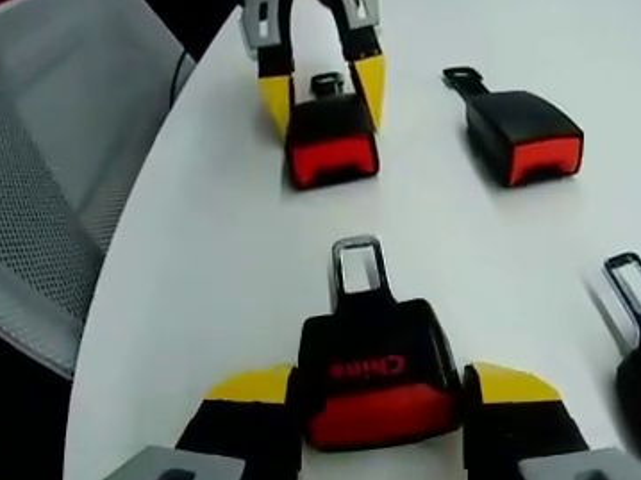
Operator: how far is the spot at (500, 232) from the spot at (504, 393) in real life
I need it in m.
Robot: 0.10
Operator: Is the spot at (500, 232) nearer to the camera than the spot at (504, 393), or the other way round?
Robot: spot at (504, 393)
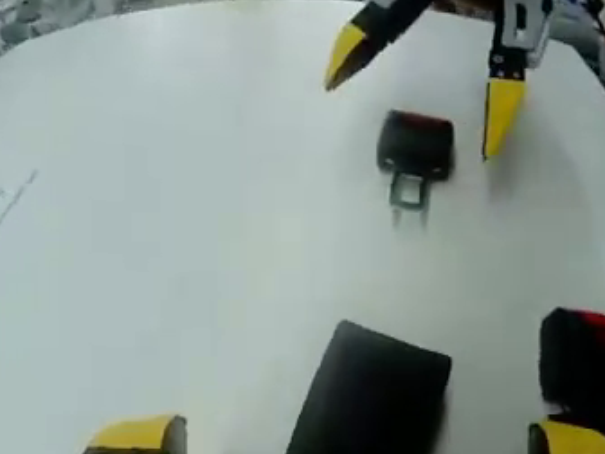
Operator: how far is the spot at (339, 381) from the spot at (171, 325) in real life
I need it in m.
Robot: 0.09
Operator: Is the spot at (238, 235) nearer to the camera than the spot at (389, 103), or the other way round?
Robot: spot at (238, 235)
